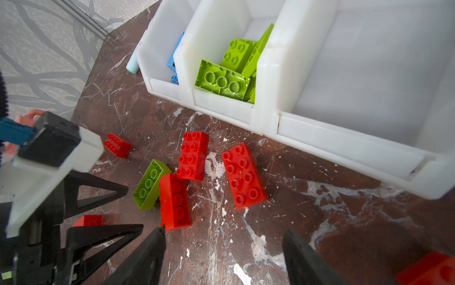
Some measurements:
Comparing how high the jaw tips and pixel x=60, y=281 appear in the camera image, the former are higher.
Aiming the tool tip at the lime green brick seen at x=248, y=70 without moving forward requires 3.3 cm right and 7.5 cm up.
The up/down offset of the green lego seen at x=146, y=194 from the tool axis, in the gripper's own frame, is 8.2 cm down.
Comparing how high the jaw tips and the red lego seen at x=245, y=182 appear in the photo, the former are lower.
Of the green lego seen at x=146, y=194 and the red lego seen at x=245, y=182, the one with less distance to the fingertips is the red lego.
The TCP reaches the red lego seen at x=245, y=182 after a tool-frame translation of 2.7 cm right, 2.4 cm down and 7.3 cm forward.
